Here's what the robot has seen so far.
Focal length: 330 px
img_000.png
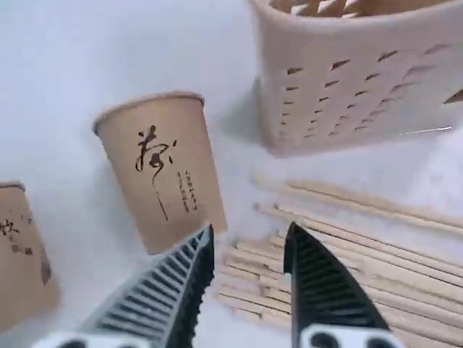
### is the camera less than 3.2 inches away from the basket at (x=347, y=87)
no

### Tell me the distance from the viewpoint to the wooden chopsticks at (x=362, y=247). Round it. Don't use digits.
nine inches

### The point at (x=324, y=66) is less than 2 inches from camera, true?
no

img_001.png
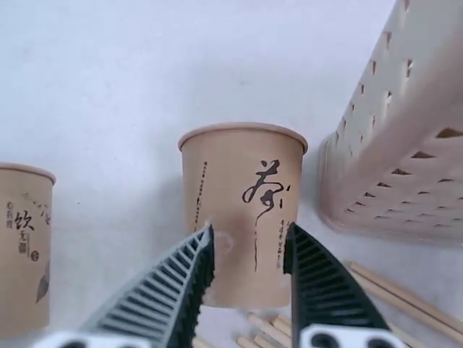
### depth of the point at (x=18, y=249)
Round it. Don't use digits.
seven inches

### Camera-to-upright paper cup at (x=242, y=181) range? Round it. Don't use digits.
six inches

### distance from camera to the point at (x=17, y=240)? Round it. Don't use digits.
seven inches

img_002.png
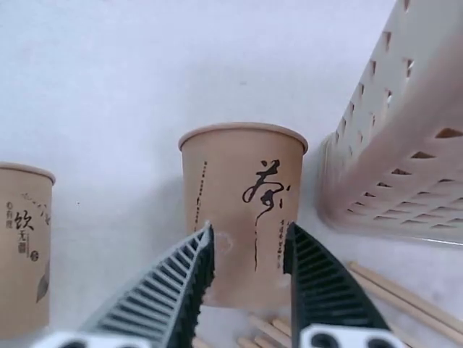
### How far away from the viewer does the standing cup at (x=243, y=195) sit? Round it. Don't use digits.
five inches

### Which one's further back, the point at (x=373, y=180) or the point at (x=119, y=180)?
the point at (x=119, y=180)

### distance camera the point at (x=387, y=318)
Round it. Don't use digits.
eight inches

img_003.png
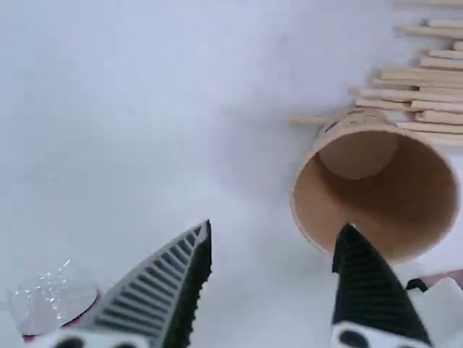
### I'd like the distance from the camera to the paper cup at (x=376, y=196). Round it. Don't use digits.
eight inches

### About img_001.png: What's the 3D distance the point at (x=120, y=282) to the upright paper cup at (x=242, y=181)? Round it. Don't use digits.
five inches

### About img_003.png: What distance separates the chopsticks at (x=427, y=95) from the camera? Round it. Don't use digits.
nine inches

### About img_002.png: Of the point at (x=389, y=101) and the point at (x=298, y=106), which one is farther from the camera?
the point at (x=298, y=106)

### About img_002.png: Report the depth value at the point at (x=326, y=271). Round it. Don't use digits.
four inches

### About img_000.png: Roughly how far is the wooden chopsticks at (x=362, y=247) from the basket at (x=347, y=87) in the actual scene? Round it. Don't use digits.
five inches

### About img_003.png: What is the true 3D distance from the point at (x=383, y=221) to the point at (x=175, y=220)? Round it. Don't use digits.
seven inches

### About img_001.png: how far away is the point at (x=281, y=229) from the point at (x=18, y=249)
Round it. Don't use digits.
five inches

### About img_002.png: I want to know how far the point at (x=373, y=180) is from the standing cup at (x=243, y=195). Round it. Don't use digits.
two inches

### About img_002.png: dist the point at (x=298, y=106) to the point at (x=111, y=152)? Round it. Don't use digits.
six inches

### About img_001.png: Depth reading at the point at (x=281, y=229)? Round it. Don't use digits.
six inches

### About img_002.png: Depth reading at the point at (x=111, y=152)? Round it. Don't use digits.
nine inches

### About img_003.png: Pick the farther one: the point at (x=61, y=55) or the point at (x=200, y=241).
the point at (x=61, y=55)

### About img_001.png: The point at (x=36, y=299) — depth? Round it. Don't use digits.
seven inches

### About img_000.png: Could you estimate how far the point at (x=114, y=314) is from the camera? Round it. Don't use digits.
three inches

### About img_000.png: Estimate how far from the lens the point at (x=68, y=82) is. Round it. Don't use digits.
eleven inches

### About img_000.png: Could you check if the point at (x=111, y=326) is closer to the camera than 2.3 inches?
no

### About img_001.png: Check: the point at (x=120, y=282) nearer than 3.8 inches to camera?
no

